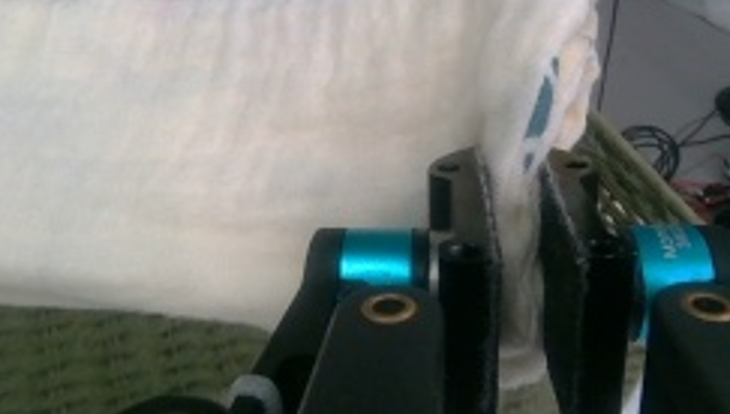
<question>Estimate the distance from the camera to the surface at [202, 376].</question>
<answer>Around 30.4 cm.</answer>
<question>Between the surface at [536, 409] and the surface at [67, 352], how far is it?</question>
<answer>That's roughly 20.6 cm.</answer>
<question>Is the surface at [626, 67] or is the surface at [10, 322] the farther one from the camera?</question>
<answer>I'd go with the surface at [626, 67].</answer>
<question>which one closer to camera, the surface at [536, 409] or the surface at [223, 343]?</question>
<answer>Closer: the surface at [536, 409]</answer>
